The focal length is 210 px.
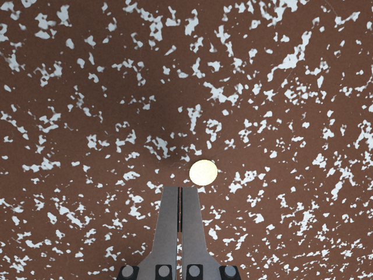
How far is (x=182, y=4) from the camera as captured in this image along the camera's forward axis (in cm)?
13.2

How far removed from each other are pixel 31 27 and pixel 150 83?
76 millimetres

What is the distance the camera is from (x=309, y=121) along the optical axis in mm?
166

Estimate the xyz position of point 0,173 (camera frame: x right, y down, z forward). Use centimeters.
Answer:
(-13.3, 2.4, 15.4)

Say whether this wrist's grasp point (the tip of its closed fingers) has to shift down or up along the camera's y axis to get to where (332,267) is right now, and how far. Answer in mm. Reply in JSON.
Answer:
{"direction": "down", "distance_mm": 96}

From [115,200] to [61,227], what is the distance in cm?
5.0

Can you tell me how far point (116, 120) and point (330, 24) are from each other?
16.0cm

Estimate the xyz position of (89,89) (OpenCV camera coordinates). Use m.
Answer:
(-0.064, -0.033, 0.142)

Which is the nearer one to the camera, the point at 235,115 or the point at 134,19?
the point at 134,19

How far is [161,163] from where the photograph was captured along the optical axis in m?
0.164

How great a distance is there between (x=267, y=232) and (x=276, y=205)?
29mm

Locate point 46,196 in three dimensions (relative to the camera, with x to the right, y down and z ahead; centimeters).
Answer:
(-10.7, 4.3, 16.3)

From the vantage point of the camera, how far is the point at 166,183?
0.558 ft

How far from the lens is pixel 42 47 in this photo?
5.17 inches

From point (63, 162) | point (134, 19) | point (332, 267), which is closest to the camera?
point (134, 19)

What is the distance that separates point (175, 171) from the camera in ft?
0.549

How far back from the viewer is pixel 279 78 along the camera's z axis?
153mm

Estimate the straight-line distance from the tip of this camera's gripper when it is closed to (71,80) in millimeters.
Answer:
103

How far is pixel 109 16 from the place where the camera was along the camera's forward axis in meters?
0.130

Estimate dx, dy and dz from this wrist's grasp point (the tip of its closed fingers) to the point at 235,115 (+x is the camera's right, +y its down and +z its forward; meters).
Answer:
(0.041, -0.054, 0.016)

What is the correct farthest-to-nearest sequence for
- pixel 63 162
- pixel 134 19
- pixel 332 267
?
pixel 332 267
pixel 63 162
pixel 134 19

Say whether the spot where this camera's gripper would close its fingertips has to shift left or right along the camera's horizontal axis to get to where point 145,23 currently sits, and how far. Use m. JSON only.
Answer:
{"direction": "left", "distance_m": 0.021}

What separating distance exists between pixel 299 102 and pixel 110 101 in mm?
137

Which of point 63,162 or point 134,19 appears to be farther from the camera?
point 63,162

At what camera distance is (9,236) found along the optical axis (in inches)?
6.70

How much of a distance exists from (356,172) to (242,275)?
0.466 feet

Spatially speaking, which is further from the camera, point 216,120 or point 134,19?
point 216,120
